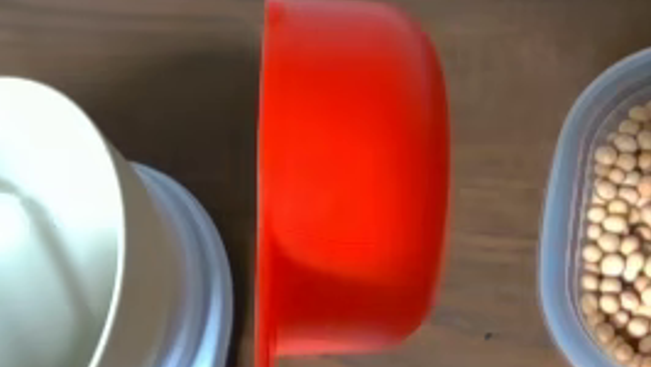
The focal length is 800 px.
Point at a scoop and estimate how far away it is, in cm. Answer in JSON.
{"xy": [353, 108], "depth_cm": 9.5}
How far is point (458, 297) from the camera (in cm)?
32.0
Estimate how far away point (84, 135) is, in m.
0.304
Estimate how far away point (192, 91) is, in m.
0.411
